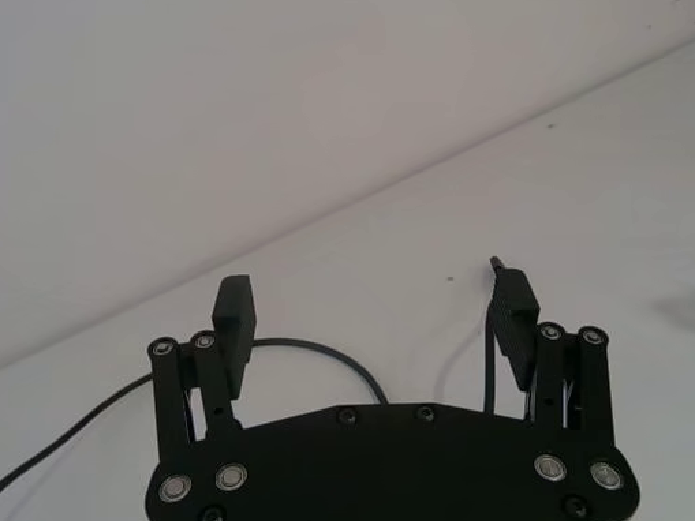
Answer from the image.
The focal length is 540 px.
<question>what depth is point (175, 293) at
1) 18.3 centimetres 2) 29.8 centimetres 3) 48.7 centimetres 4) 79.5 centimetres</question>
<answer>3)</answer>
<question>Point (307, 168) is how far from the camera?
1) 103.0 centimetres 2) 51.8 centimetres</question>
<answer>2)</answer>
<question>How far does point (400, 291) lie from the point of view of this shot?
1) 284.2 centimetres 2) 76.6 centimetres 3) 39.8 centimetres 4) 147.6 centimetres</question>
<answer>3)</answer>
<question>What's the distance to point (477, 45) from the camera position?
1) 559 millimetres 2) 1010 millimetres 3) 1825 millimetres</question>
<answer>1)</answer>
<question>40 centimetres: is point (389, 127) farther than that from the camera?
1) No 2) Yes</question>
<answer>2)</answer>
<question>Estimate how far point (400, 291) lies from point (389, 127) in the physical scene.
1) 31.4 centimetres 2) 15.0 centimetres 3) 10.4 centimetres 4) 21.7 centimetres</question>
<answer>4)</answer>
